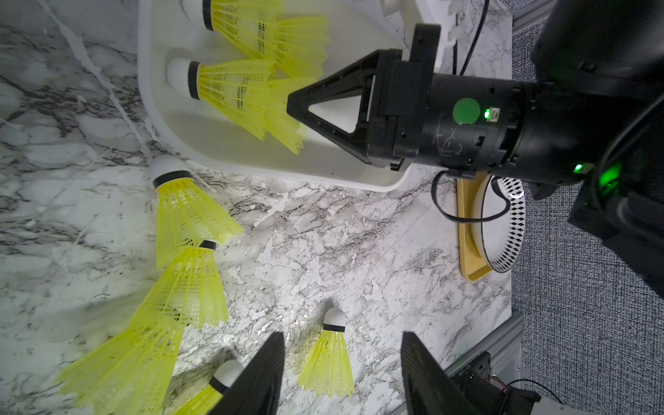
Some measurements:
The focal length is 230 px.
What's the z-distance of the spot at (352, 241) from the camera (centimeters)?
30.5
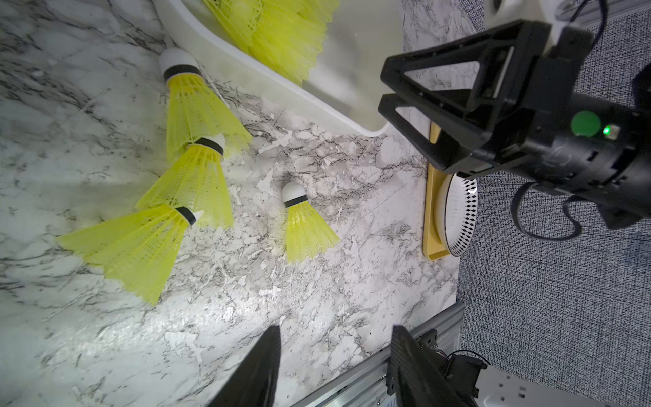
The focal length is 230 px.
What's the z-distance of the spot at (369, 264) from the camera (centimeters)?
37.7
